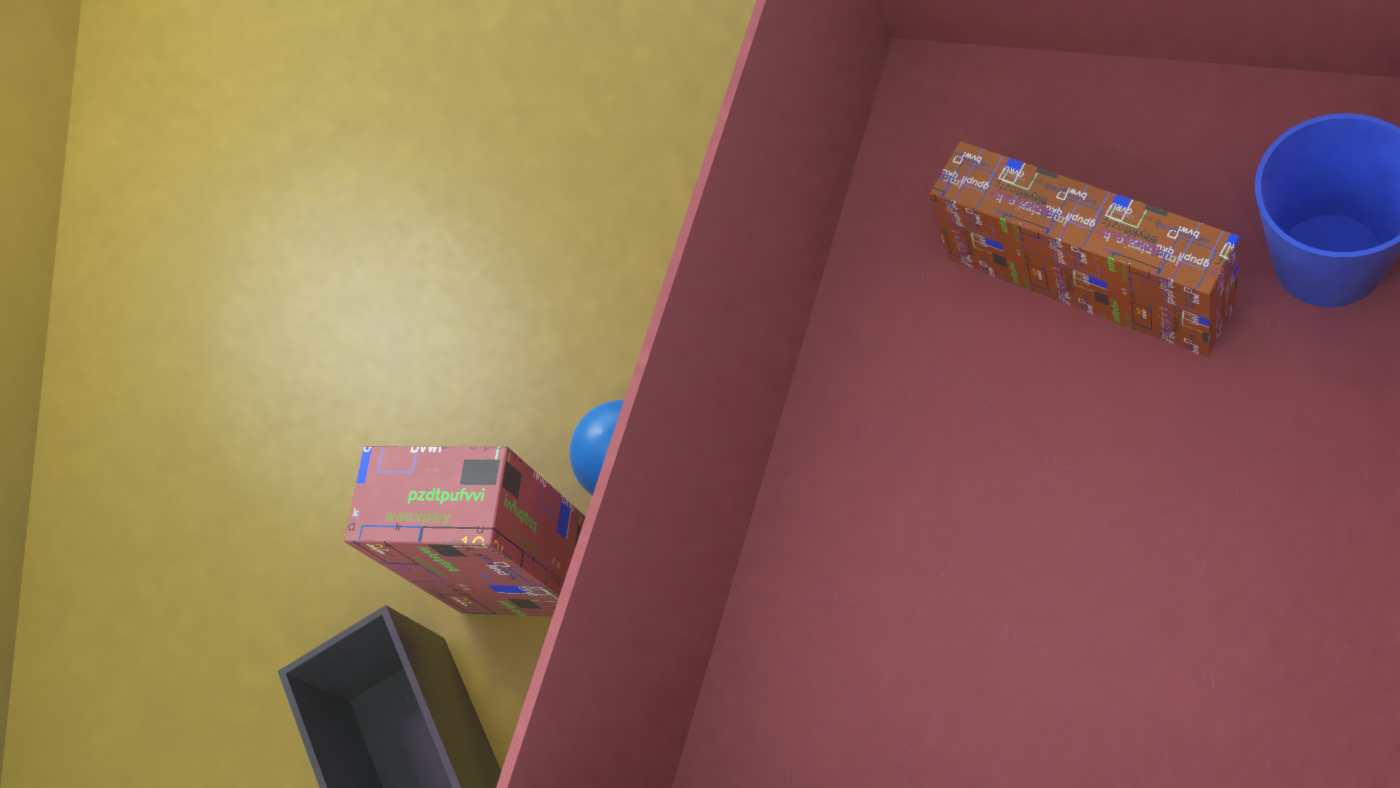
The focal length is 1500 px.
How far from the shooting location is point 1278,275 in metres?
0.891

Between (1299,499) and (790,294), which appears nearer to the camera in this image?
(1299,499)

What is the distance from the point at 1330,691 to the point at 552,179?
617mm

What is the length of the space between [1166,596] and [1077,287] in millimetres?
191

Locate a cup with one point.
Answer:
(1332, 207)

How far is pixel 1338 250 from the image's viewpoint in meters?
0.895

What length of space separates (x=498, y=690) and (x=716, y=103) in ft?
1.439

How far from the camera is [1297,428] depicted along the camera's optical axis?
86.5 cm

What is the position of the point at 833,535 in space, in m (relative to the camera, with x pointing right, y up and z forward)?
(0.082, -0.087, 0.920)

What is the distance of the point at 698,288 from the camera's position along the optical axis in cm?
80.0

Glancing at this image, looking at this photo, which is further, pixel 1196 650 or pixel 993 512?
pixel 993 512

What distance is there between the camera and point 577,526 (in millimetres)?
928

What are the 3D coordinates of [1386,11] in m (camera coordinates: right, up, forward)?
(0.402, 0.224, 0.879)

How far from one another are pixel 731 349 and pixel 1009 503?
0.193 m

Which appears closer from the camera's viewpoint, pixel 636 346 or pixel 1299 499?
pixel 1299 499

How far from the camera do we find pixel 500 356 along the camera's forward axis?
3.428ft

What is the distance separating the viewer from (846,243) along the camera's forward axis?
0.998 m

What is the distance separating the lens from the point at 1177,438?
2.895 feet
